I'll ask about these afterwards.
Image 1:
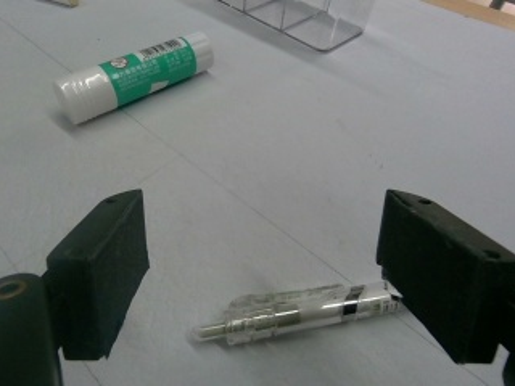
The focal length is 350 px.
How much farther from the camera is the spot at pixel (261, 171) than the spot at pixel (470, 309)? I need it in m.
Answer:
The gap is 0.110m.
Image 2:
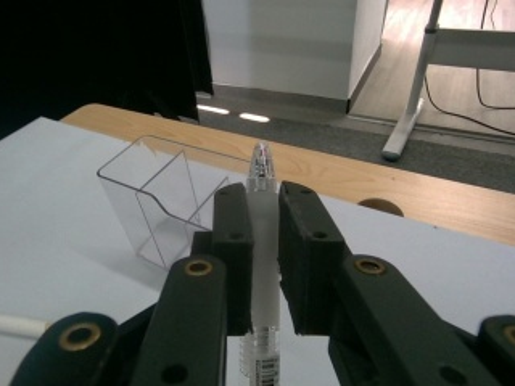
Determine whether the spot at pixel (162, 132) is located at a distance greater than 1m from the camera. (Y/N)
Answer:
N
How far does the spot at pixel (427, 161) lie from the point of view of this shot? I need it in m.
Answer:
Roughly 1.390m from the viewpoint.
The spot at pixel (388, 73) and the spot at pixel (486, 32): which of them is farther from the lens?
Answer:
Probably the spot at pixel (388, 73).
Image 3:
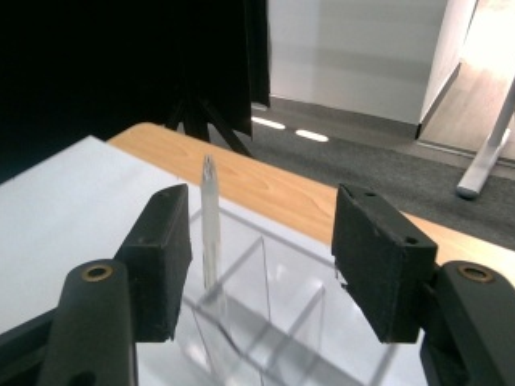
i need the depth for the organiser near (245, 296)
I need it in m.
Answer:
About 0.213m from the camera.
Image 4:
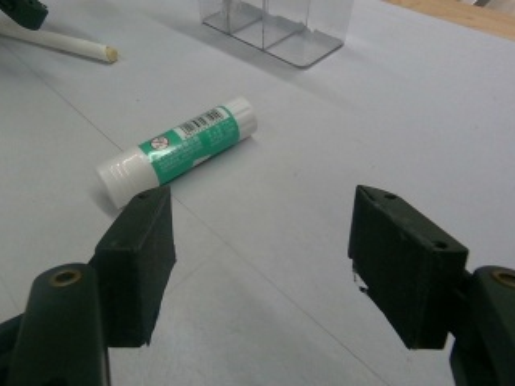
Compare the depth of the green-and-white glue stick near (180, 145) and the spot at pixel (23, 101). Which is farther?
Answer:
The spot at pixel (23, 101), I'd say.
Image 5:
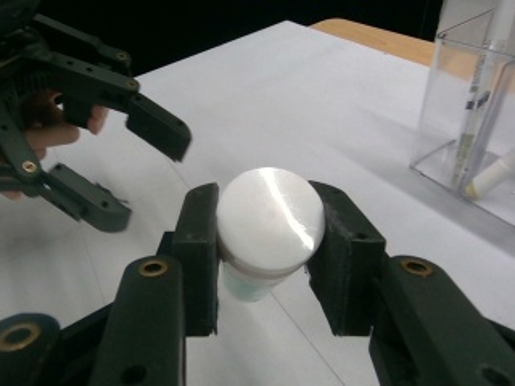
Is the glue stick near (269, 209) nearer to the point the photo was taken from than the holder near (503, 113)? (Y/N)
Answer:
Y
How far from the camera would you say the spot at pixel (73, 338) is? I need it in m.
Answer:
That's 0.060m.
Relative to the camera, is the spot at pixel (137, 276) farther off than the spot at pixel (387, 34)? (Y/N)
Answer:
N
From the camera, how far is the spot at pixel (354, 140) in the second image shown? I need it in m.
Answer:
Approximately 1.537m.
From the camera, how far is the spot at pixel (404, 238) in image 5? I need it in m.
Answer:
The depth is 0.231m.
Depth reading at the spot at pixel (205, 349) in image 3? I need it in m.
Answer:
Maybe 0.201m.
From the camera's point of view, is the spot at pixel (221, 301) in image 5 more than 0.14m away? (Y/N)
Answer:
Y
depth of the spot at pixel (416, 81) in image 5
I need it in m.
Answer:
Depth: 0.377m.
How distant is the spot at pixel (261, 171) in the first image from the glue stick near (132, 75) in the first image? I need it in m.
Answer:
0.092m or so.
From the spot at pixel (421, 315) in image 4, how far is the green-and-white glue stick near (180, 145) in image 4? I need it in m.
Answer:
roughly 0.145m
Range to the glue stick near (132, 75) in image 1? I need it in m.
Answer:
Around 0.192m.
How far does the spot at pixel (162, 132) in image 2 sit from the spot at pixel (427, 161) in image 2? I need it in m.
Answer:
Looks like 1.170m.
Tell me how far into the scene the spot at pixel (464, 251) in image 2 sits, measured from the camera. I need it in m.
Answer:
The depth is 0.311m.
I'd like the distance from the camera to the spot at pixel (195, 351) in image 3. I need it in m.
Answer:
It's 0.248m away.
